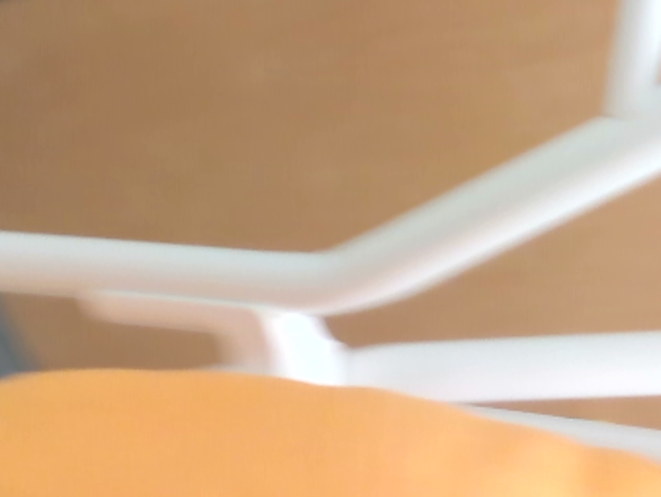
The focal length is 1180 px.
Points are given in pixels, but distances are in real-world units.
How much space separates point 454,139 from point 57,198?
727 mm

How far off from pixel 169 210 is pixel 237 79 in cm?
27.5

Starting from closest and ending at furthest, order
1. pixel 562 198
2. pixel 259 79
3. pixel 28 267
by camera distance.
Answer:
1. pixel 562 198
2. pixel 28 267
3. pixel 259 79

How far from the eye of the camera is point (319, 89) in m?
1.855

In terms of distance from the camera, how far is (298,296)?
1.149 feet

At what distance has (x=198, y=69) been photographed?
1.911 m

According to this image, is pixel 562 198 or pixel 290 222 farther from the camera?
pixel 290 222

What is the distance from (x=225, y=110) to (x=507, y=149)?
1.518ft

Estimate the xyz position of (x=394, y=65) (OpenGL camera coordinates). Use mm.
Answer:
(97, 281, -1804)

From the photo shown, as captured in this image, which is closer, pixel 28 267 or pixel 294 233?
pixel 28 267

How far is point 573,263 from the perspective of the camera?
1830 millimetres

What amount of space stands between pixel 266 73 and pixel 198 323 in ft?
5.034

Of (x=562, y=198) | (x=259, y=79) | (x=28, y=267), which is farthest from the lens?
(x=259, y=79)

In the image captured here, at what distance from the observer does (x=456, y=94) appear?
70.51 inches

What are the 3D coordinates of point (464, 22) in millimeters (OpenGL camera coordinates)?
(200, 337, -1745)

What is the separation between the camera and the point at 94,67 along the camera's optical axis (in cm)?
197.8

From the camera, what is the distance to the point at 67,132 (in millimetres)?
2041

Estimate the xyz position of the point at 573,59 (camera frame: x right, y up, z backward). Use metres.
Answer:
(0.357, 0.276, -1.710)

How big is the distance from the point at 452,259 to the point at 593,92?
4.759ft

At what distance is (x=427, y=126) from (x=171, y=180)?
45.9 centimetres

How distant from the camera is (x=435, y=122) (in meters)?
1.818

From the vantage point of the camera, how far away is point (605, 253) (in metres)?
1.802
